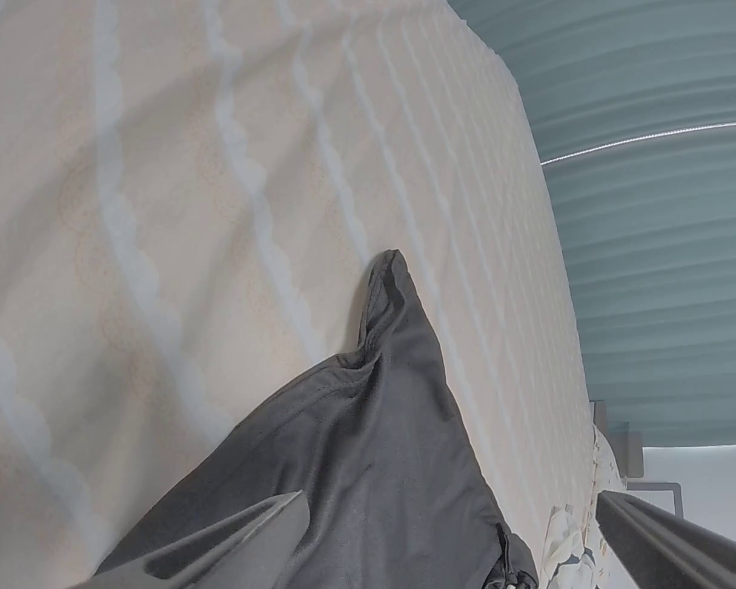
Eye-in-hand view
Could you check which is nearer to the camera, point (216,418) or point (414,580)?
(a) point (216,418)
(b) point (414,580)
a
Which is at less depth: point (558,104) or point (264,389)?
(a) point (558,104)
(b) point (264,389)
b
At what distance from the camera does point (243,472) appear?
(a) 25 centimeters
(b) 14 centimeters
b
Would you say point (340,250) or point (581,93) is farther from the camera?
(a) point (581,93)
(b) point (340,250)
a
